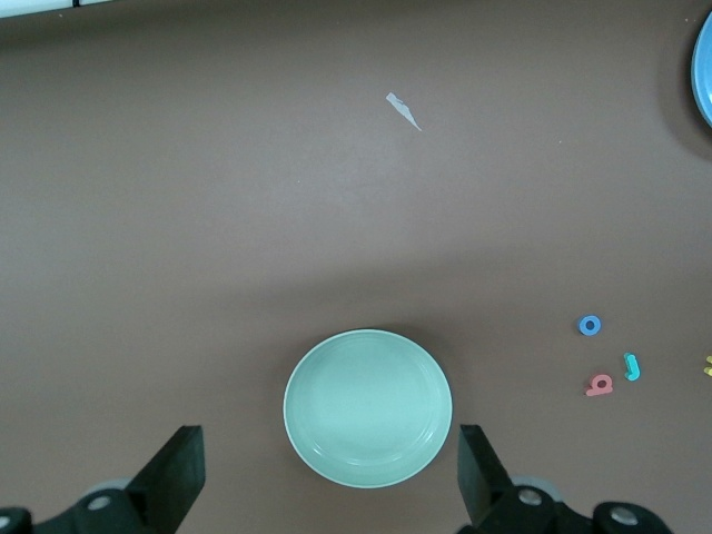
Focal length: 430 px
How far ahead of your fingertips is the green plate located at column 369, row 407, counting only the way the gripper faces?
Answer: 35 cm
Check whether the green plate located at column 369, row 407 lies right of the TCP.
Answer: Yep
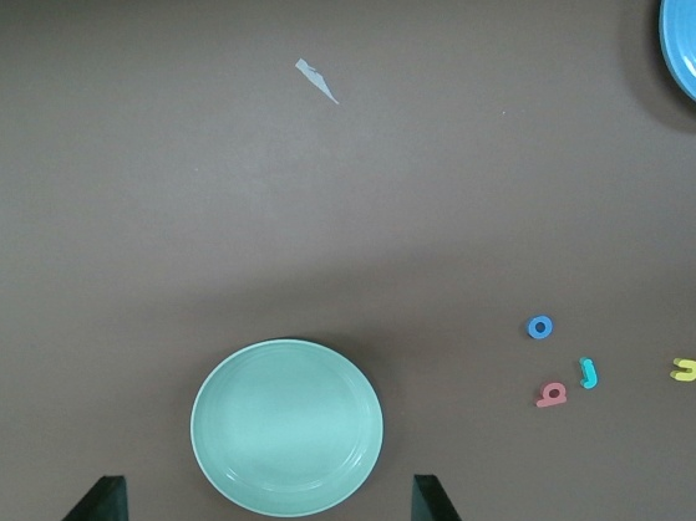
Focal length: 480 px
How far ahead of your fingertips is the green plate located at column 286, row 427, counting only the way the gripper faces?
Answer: 34 cm
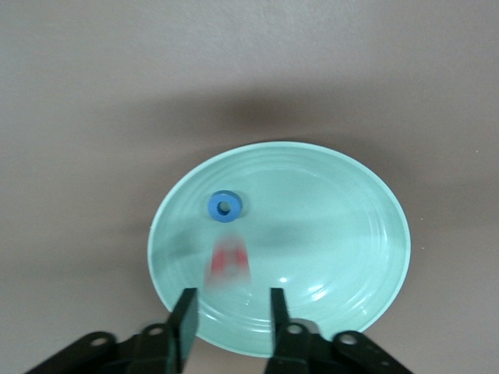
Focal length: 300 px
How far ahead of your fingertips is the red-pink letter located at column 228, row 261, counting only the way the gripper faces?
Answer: 9 cm
